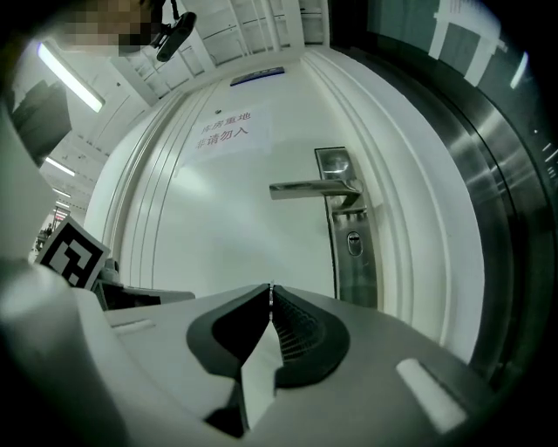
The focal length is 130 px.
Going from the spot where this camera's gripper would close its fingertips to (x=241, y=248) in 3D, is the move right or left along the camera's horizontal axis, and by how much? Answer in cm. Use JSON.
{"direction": "left", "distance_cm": 6.0}

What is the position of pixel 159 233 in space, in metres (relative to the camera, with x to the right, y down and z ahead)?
(-0.319, 0.037, 0.286)

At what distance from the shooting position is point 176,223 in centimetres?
28.2

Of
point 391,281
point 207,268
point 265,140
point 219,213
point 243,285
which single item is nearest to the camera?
point 391,281

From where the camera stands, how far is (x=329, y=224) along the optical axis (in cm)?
21.7

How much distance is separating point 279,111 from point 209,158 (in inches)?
9.76

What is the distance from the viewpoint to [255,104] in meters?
0.36

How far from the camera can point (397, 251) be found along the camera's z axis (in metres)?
0.15

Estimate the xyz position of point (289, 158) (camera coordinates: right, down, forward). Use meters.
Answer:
(0.025, -0.134, 0.270)

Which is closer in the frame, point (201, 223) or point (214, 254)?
point (214, 254)

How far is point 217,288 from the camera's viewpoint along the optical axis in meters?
0.22

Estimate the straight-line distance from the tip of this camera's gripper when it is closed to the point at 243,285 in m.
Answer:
0.14

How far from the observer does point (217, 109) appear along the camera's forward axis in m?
0.41

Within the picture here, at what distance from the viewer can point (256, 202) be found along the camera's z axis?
25.5 cm

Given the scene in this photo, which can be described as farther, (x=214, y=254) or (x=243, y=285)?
(x=214, y=254)

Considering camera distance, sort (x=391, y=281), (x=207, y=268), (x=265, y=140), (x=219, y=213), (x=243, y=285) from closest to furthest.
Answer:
(x=391, y=281), (x=243, y=285), (x=207, y=268), (x=219, y=213), (x=265, y=140)

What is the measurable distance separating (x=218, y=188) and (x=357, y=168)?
30.3 centimetres

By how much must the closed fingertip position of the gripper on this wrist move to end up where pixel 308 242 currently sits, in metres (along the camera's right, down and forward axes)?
(0.059, -0.016, 0.109)

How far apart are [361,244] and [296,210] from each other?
0.12 metres

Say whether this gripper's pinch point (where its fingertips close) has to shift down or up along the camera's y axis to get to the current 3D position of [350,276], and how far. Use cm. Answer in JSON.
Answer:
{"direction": "down", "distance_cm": 3.4}

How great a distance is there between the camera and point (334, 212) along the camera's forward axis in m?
0.21

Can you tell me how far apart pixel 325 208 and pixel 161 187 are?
1.580 ft

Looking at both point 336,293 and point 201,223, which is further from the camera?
point 201,223

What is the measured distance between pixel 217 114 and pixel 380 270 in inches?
25.75

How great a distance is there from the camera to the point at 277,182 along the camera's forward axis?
0.850ft

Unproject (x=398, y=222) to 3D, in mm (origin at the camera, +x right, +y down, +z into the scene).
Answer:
(187, 3, 160)

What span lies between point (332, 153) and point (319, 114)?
0.16m
